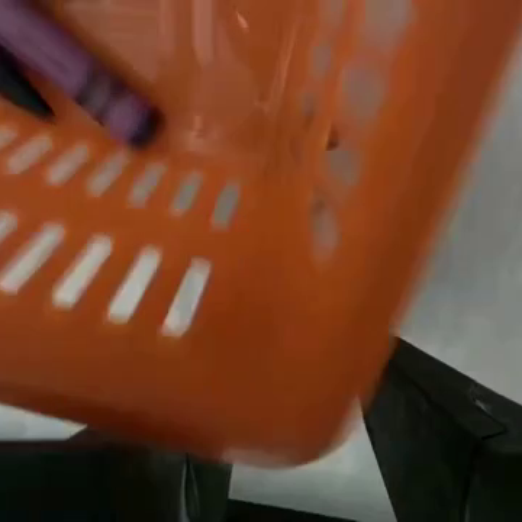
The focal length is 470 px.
Question: Do we move right or left to line up with the purple crayon seen at column 12, row 22?
Answer: left

Question: gripper cam: up or down to line up with the purple crayon seen at column 12, row 22?
Answer: up

